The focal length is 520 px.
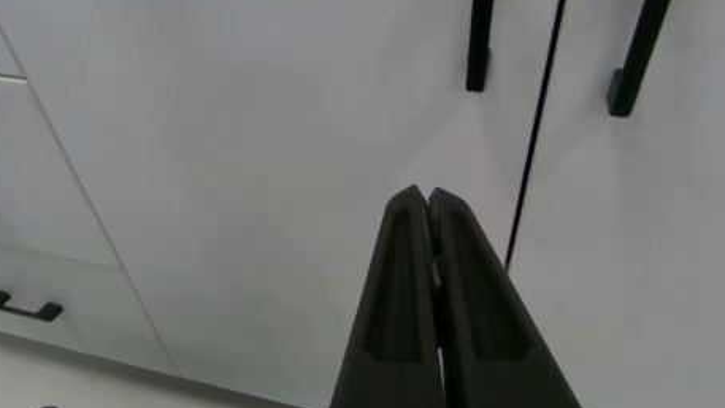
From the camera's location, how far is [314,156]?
1.289ft

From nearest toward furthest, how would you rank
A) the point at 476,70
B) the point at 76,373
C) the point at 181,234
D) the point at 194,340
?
the point at 476,70 → the point at 181,234 → the point at 194,340 → the point at 76,373

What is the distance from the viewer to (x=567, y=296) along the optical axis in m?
0.39

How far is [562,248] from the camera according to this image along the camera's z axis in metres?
0.36

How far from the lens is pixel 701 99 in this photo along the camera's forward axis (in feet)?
0.87

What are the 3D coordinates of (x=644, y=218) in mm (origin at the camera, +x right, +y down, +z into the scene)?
(182, 9, 321)

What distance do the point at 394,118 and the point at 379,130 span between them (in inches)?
0.61

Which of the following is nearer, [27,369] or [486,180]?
[486,180]

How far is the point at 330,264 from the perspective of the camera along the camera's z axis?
47.4 cm

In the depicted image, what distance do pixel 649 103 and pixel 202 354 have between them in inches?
22.64

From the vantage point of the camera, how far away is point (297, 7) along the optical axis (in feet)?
1.04

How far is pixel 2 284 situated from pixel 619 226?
724 mm

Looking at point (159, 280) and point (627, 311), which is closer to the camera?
point (627, 311)

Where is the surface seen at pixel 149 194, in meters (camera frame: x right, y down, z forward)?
(-0.188, -0.008, 0.470)

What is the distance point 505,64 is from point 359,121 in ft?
0.37

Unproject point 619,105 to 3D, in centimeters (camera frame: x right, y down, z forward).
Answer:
(13.1, -5.0, 25.5)

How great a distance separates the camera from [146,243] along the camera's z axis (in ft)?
1.72

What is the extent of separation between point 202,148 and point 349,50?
157 millimetres

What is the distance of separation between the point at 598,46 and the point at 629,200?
0.11 meters

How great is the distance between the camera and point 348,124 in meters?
0.37

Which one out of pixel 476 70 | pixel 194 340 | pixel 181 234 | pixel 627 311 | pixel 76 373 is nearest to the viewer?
pixel 476 70

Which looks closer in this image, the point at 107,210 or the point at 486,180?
the point at 486,180

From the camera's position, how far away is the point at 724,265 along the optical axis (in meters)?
0.33
